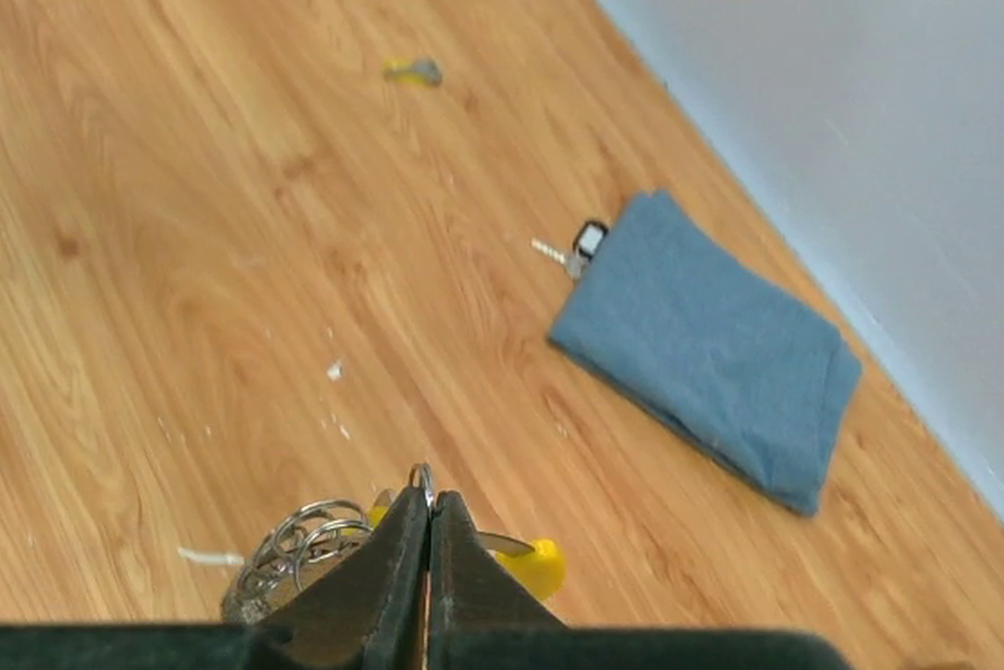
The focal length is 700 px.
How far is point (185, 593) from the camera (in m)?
0.357
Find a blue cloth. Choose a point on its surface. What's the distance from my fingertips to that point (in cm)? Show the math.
Where the fingertips would meet: at (431, 508), depth: about 14.9 cm
Blue cloth: at (728, 358), depth: about 55.3 cm
Ahead = object depth - fingertip depth = 55.3 - 14.9 = 40.4 cm
Right of the fingertips: about 21.8 cm
Down from the fingertips: about -6.5 cm
Straight-line distance = sqrt(ahead^2 + right^2 + down^2) = sqrt(40.4^2 + 21.8^2 + (-6.5)^2) = 46.4 cm
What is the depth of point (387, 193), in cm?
52.5
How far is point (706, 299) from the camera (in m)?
0.579
